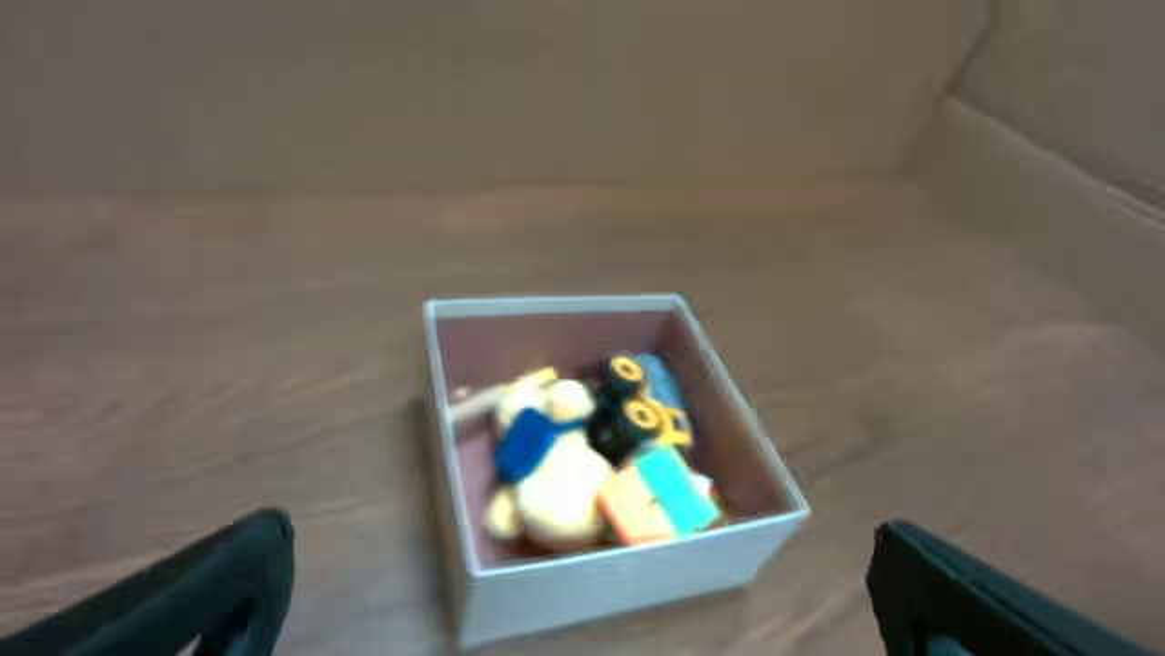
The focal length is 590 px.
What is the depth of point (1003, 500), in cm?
50.1
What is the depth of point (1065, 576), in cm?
45.5
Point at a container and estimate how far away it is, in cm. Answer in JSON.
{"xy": [523, 593], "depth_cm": 29.1}
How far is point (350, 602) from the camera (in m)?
0.330
